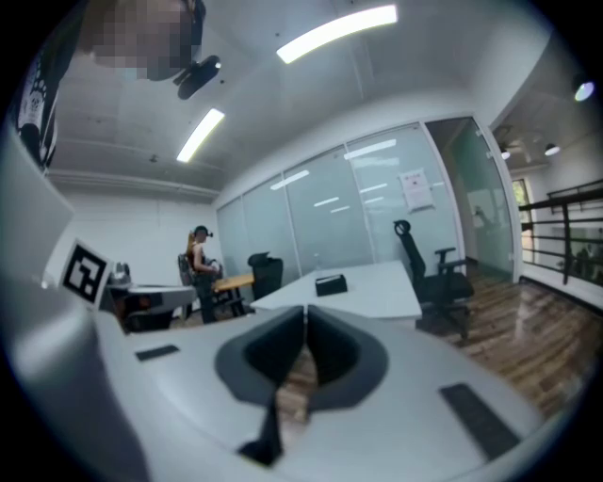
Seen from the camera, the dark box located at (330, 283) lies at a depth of 0.85 meters.
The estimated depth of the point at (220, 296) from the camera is 2.71 meters.
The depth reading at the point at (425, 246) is 1.35 meters.
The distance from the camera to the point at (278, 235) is 2.34 meters.
